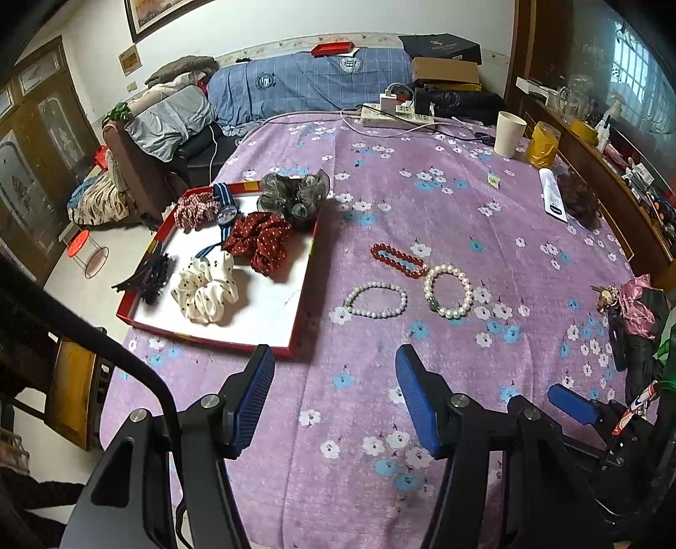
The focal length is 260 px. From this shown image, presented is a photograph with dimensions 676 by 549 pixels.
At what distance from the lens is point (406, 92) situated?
43.86 inches

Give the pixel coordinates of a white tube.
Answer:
(554, 197)

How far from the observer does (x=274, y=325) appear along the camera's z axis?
0.279 meters

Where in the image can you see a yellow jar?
(542, 145)

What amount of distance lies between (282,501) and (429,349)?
221 millimetres

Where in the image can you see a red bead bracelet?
[397, 260]

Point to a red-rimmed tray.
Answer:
(305, 279)

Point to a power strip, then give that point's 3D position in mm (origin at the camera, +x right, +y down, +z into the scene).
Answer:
(401,112), at (167, -437, 548)

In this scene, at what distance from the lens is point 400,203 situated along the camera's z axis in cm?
39.5

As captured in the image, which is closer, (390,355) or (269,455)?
(269,455)

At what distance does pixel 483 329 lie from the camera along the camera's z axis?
0.879ft

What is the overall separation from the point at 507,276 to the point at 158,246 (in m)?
0.501

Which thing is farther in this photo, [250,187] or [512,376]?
[250,187]

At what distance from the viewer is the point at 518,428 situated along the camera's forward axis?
0.201 ft

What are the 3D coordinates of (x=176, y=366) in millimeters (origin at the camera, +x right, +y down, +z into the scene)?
(-194, 102, 262)

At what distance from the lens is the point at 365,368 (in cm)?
25.7

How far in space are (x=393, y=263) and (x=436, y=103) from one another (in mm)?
1190

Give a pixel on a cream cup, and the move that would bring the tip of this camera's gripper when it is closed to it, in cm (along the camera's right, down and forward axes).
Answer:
(509,134), offset (40.2, -37.9, 29.8)

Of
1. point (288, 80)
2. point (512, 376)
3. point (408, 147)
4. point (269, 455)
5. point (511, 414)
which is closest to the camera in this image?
point (511, 414)

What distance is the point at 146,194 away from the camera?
4.542 ft

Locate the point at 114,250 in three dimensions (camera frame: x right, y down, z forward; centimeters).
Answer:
(-188.6, -27.9, 159.4)

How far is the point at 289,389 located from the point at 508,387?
0.786ft

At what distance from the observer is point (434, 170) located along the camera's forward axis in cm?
44.4
